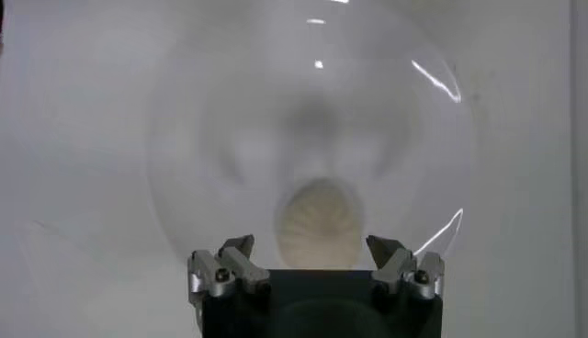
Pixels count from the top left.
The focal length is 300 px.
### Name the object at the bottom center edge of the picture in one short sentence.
It is a black and silver robot gripper.

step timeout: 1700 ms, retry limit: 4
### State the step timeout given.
1700 ms

### Is distance camera to the spot at [337, 35] smaller than 0.53 metres? Write 1 for yes and 0 for no.
1

### Could you estimate how far the point at [320, 223] is from the camera? Report lengths in metres.
0.299 metres

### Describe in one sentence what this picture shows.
A robot gripper is held over a shiny, clear or white round dish on a pale surface, with a round cream-colored item in the dish near the gripper.

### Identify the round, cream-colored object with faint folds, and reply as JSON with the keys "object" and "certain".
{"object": "round cream-colored item, possibly a steamed bun", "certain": false}

### Can you tell how far the spot at [352, 253] is from the camera? Report lengths in metres.
0.301 metres

